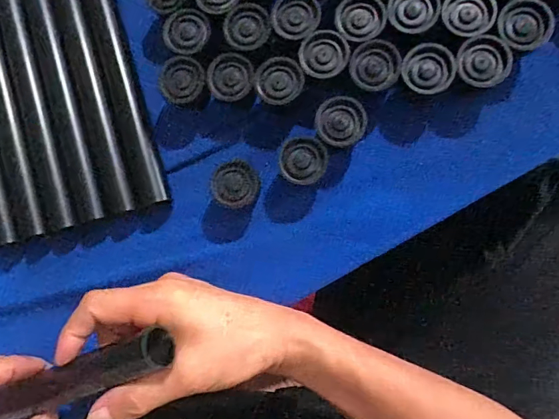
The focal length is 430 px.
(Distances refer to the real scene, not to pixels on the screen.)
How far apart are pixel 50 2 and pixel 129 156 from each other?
0.148 m

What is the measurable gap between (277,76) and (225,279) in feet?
0.525

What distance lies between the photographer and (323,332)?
0.292 metres

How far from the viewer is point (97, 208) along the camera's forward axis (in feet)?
1.102

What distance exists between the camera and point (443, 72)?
0.966 ft

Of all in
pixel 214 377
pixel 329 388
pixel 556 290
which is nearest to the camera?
pixel 214 377

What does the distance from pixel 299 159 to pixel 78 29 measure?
21.4cm

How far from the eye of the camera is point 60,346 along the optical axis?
10.45 inches

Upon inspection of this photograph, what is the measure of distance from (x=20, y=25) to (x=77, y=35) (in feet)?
0.167

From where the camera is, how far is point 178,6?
1.060 ft

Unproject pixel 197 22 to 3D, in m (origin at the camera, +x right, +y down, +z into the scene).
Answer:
(-0.061, -0.139, 0.321)

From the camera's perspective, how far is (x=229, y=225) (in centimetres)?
34.3

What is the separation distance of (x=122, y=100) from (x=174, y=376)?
8.39 inches

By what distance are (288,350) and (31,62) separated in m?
0.305

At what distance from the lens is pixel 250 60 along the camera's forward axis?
315 millimetres

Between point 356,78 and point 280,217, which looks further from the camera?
point 280,217

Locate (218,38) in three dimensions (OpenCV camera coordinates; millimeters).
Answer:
(-45, -126, 319)

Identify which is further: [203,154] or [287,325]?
[203,154]

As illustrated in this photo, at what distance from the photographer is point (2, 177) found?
349mm

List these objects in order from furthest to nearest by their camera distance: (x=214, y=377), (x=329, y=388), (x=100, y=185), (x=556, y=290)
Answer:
(x=556, y=290) > (x=100, y=185) > (x=329, y=388) > (x=214, y=377)

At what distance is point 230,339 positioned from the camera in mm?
267

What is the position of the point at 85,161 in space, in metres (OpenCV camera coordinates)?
(-0.153, -0.038, 0.341)
